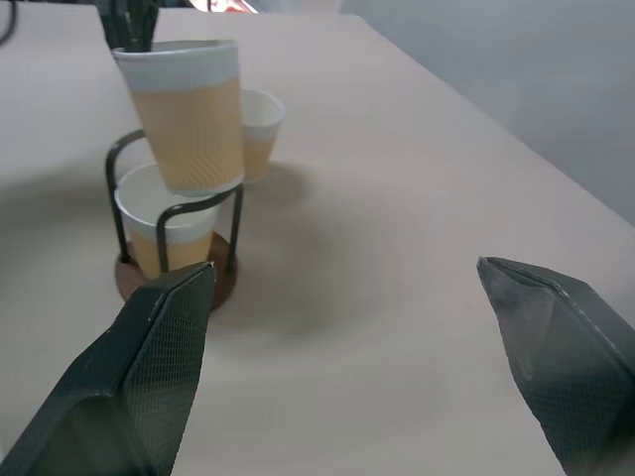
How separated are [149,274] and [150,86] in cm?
14.6

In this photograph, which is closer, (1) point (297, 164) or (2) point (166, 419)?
(2) point (166, 419)

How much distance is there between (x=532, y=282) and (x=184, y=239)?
0.767 feet

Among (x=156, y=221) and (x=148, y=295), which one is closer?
(x=148, y=295)

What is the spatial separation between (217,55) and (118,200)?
0.12m

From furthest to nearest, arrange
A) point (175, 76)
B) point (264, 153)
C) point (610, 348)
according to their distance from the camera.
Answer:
1. point (264, 153)
2. point (175, 76)
3. point (610, 348)

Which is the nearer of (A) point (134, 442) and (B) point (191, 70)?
(A) point (134, 442)

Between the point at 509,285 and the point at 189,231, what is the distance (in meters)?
0.22

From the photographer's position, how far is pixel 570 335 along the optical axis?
0.07 metres

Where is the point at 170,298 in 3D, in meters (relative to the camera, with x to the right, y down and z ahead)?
(-0.027, 0.011, 0.073)

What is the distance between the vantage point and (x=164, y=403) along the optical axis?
0.07 m

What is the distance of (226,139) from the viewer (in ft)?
0.81

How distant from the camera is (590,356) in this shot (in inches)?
2.53

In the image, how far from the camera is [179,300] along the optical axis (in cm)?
7.7

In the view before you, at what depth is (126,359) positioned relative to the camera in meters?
0.06

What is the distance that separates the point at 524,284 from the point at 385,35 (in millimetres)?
932

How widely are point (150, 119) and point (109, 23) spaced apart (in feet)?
0.23

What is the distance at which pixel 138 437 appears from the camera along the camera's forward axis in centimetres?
6.2

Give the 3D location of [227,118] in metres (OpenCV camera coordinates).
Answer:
(-0.052, -0.074, 0.242)

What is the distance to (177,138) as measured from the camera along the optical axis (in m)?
0.23

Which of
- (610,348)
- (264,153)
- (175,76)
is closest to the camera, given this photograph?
(610,348)

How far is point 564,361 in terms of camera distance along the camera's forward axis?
7.0cm

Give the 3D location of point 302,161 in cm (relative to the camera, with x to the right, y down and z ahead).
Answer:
(-1.3, -9.5, 48.6)
